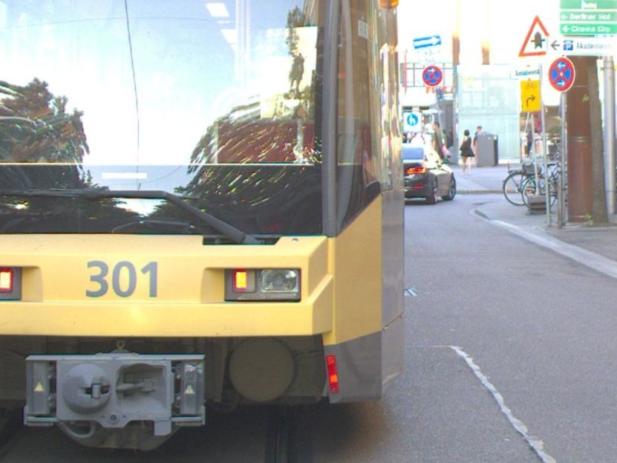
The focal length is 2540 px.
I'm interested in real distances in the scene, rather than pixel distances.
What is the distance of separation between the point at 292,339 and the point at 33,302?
1115 mm

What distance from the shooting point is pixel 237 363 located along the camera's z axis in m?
11.4

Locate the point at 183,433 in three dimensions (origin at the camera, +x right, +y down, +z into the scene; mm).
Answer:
(-512, 817, 10409)

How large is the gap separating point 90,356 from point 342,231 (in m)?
1.34

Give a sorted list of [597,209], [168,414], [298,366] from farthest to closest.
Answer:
[597,209] > [298,366] > [168,414]

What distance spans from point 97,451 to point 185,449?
14.7 inches

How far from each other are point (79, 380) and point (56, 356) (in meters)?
1.07

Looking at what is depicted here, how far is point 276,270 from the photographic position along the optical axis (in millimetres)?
10726

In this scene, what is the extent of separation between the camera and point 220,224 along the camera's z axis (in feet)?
35.6

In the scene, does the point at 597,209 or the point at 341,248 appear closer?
the point at 341,248

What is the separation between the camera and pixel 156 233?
10855mm

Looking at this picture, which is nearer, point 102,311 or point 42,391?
point 102,311

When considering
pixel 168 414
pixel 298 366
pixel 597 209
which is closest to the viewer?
pixel 168 414

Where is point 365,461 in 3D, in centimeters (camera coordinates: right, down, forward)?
(25, 100, 1119)

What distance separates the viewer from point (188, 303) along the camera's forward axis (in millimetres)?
10680

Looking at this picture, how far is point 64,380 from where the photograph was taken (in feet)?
34.4

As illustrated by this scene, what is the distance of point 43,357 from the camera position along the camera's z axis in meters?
11.7

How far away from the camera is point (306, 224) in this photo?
11.0m

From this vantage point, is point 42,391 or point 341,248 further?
point 42,391

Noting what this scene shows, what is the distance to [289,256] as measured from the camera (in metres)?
10.8

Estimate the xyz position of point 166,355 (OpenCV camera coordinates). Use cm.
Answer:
(-63, 55, 1139)

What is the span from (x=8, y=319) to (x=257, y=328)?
1.04m

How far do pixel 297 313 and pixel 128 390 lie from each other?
892mm
